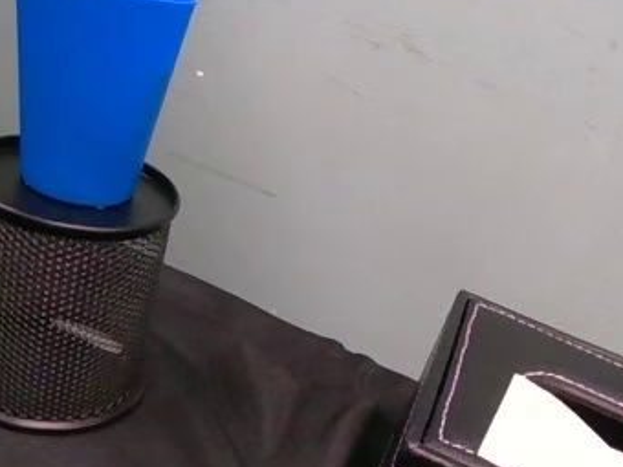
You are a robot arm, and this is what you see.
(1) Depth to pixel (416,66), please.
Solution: 0.668 meters
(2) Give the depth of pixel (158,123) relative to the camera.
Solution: 0.770 meters
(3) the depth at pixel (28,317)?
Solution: 0.270 meters
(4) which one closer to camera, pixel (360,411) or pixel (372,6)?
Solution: pixel (360,411)
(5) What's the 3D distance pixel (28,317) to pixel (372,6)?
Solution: 0.486 meters
